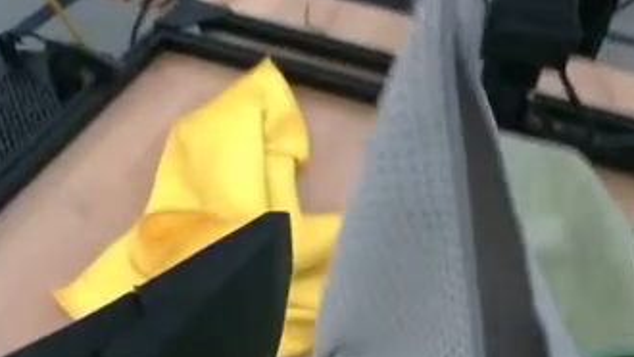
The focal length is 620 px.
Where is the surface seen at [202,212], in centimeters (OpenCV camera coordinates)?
(-8.2, 2.4, 48.4)

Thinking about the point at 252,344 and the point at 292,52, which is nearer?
the point at 252,344

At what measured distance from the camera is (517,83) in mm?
561

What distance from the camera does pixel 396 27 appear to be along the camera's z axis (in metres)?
0.731

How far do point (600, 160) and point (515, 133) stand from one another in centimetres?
8.7

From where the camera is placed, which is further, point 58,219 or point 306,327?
point 58,219

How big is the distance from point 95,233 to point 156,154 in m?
0.092

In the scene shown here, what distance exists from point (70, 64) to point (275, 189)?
25.6 centimetres

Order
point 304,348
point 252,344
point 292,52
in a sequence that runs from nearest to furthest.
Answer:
point 252,344 → point 304,348 → point 292,52

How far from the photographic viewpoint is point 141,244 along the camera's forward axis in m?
0.469

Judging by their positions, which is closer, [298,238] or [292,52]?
[298,238]

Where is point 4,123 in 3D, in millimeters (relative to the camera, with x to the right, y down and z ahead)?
(-457, -84, 998)

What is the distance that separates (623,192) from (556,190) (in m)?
0.112

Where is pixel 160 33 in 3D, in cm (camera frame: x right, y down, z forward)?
(-16.1, -15.4, 67.7)

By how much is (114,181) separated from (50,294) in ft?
0.366

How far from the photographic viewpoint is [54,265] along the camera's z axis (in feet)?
1.647

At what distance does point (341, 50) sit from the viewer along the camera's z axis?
2.217 ft

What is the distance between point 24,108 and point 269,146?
61.0 centimetres

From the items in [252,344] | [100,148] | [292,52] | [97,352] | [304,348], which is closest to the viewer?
[97,352]

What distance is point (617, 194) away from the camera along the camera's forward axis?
1.815ft

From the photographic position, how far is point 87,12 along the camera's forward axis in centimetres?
218.0

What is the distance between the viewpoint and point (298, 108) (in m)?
0.631

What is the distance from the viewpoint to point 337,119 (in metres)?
0.621
